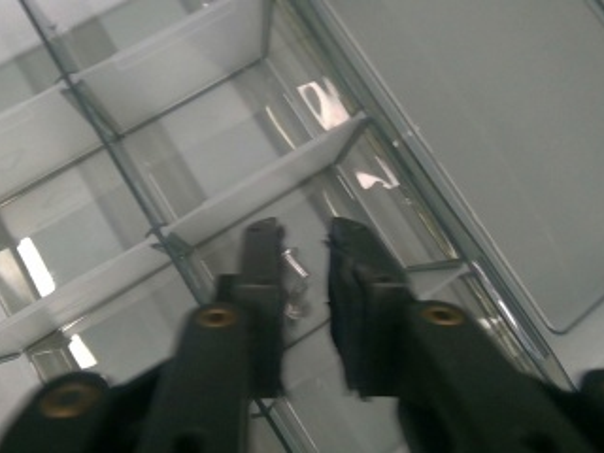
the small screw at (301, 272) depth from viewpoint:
14.0 centimeters
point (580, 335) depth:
14.8 centimeters
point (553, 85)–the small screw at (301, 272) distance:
12.0 centimeters
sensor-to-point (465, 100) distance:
15.6 centimeters
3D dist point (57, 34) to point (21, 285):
9.2 centimeters
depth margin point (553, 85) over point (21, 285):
3.3 centimeters
